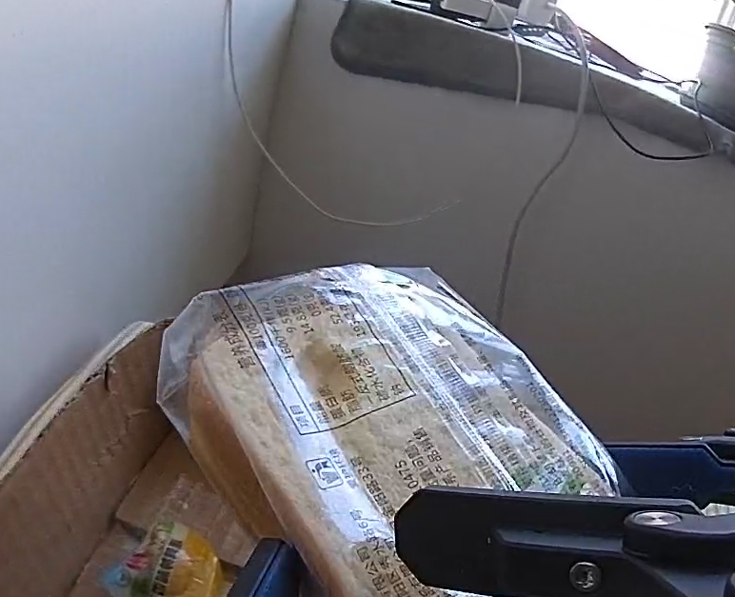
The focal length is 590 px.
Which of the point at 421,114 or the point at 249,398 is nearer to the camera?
the point at 249,398

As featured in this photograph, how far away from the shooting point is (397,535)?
94 mm

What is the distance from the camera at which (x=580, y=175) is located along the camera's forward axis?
0.581 m

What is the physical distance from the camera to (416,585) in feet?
0.321

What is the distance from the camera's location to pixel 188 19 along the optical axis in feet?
1.168

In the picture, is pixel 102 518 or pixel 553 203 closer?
pixel 102 518

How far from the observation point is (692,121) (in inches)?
20.92

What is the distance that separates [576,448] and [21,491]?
17.3cm

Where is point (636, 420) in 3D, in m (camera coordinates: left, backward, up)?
(-0.350, -0.695, -0.153)

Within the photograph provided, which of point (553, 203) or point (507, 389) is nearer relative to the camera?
point (507, 389)

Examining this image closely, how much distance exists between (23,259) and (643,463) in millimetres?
286

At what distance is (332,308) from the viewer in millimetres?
141

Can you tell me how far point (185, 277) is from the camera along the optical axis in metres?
0.513

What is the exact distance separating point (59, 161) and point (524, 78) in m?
0.445

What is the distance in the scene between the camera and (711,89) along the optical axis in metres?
0.566

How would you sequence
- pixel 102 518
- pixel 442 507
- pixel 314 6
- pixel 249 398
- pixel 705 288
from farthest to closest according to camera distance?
pixel 705 288 > pixel 314 6 > pixel 102 518 > pixel 249 398 > pixel 442 507

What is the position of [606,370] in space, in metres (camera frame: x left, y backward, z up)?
(-0.293, -0.672, -0.084)

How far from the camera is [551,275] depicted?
63.4 centimetres

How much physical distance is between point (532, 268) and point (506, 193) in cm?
9.2

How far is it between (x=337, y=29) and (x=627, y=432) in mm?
611

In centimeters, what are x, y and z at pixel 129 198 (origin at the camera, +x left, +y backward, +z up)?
(15.9, -36.6, 7.0)

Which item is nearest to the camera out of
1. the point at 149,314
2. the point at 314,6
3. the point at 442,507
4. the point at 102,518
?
the point at 442,507

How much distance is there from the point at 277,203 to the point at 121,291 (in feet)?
0.978
